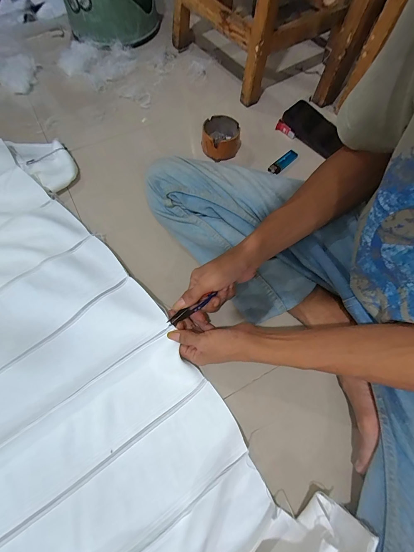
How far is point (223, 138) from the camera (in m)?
0.56
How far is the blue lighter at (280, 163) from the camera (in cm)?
59.6
